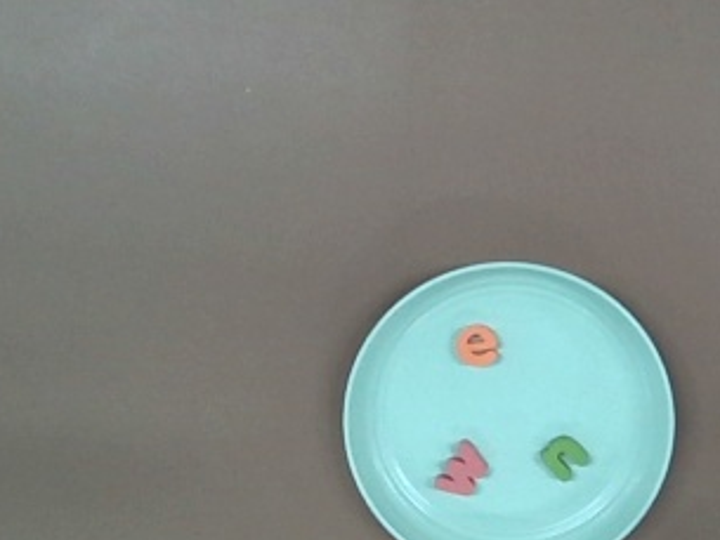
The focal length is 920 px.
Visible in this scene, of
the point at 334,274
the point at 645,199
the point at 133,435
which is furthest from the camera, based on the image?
the point at 133,435

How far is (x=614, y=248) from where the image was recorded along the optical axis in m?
0.536

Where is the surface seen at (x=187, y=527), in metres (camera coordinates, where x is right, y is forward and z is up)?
(-0.109, 0.610, -0.167)

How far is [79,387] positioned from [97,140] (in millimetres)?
156

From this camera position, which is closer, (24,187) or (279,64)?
(279,64)

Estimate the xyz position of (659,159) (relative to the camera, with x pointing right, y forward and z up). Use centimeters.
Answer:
(17.7, 52.5, 6.6)

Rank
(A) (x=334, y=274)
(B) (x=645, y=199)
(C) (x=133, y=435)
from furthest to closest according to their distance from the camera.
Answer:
(C) (x=133, y=435)
(A) (x=334, y=274)
(B) (x=645, y=199)

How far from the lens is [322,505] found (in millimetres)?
591

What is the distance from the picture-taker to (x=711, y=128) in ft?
1.696

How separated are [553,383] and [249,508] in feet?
0.696

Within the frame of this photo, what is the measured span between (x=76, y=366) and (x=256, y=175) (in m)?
0.169

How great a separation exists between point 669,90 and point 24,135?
1.281 feet

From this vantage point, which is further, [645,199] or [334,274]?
[334,274]

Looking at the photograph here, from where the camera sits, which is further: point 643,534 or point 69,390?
point 69,390

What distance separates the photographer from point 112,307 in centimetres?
60.1

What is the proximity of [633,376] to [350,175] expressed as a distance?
21.0cm

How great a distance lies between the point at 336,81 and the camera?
0.557 meters

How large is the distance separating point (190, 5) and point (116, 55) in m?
0.054

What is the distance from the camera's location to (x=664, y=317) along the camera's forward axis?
53.5 centimetres

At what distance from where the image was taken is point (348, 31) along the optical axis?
21.74 inches

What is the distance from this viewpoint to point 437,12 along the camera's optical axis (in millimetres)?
541

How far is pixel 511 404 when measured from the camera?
0.557m

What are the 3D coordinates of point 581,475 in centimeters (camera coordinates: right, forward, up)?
(13.8, 55.2, -12.8)
